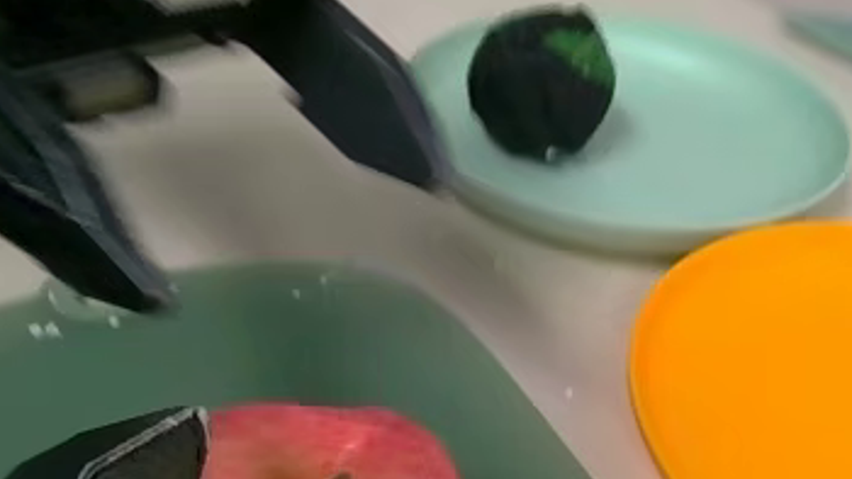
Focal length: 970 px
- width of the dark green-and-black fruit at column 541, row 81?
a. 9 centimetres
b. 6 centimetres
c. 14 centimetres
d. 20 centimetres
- b
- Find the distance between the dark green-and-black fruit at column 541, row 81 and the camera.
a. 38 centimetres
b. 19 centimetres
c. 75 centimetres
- a
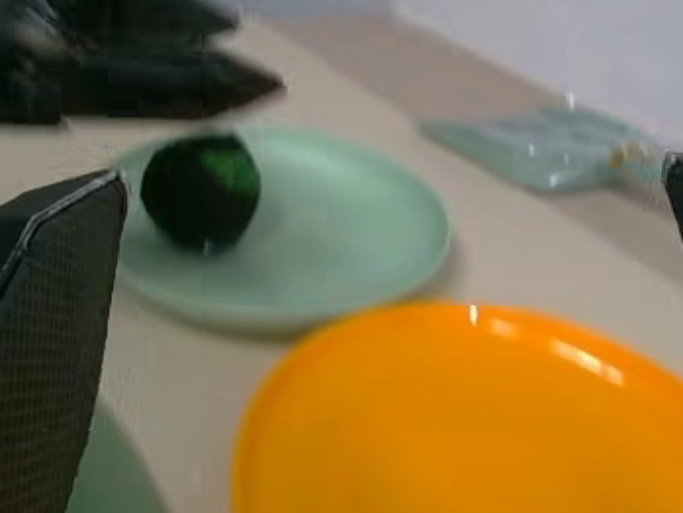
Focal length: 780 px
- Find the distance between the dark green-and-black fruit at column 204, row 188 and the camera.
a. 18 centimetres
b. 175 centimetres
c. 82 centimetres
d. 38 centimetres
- d
